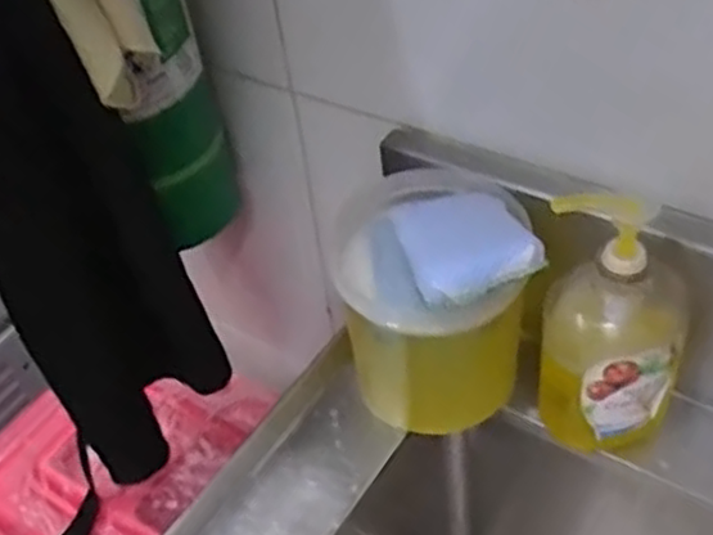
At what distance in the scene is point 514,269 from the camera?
519 millimetres

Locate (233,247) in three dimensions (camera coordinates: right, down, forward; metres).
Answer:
(-0.144, -0.023, 0.990)

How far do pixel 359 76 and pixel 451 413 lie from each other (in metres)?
0.28

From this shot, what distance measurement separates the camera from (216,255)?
38.91 inches

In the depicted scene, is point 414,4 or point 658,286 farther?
point 414,4

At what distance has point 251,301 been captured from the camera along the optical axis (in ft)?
3.42

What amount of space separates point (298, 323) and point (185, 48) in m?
0.45

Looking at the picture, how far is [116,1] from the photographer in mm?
564

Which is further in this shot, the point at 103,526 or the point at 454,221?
the point at 103,526

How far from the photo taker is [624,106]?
0.67 metres

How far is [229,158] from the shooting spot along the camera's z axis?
0.80 m

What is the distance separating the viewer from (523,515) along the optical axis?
0.96m

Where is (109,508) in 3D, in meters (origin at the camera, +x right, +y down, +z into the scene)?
(-0.255, 0.250, 0.885)

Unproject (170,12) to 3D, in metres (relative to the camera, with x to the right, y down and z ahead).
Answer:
(-0.146, -0.201, 0.669)

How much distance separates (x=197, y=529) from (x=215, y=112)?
362 millimetres

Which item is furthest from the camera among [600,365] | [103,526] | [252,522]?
[103,526]

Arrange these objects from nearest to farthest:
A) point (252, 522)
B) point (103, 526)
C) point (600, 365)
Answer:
1. point (600, 365)
2. point (252, 522)
3. point (103, 526)

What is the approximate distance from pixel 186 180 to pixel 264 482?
0.918 feet

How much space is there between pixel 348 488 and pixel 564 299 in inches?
8.34

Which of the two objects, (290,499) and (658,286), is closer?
(658,286)

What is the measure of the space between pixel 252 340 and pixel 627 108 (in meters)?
0.57

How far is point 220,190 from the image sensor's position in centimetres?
79.4

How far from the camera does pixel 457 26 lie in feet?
2.08
